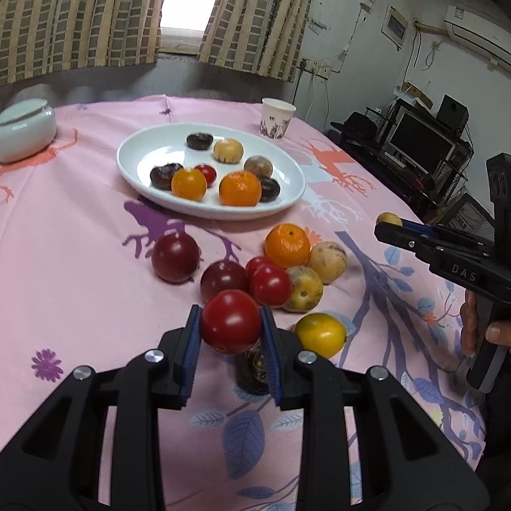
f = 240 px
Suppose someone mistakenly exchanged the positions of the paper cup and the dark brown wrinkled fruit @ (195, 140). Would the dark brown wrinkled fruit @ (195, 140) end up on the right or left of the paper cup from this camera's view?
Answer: right
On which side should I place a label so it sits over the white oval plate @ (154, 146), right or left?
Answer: left
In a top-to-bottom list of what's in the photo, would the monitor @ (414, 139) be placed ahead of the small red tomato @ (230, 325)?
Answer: yes
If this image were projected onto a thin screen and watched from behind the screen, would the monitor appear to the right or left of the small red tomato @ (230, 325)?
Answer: left
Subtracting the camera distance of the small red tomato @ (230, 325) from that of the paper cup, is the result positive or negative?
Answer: positive
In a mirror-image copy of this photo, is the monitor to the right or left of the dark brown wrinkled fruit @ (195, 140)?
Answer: left
